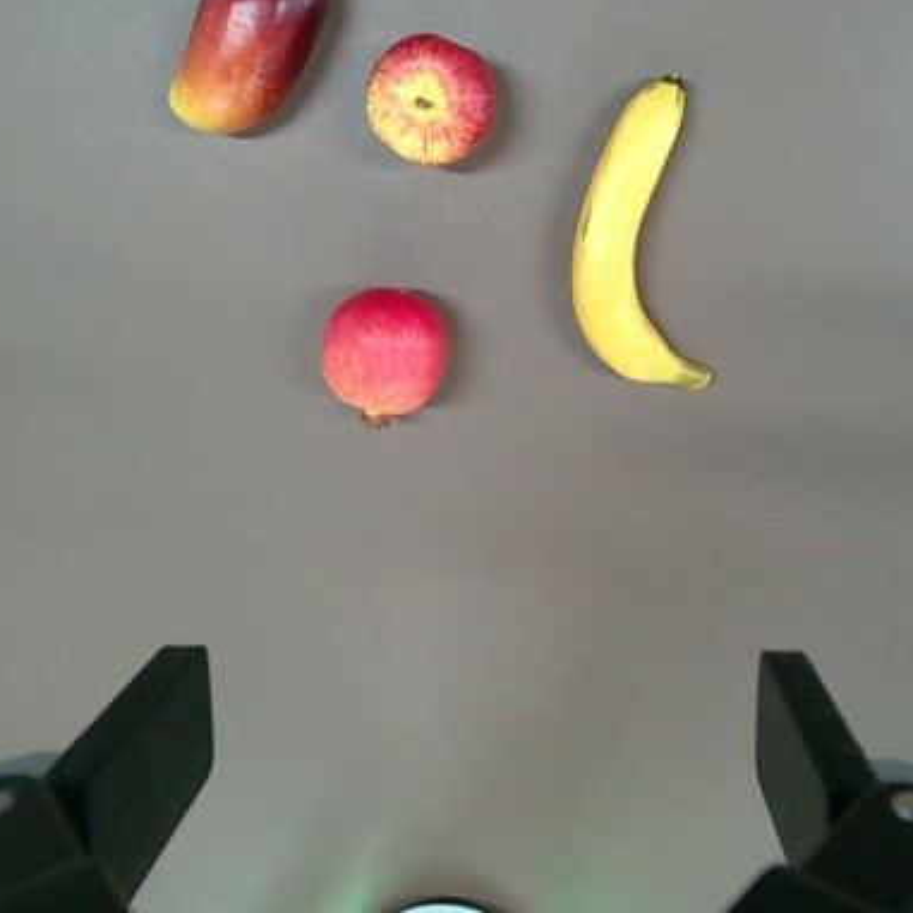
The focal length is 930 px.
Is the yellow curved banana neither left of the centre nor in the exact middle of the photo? yes
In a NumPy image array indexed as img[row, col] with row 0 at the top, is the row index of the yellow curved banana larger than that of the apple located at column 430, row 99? yes
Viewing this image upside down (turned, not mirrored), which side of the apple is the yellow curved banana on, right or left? left
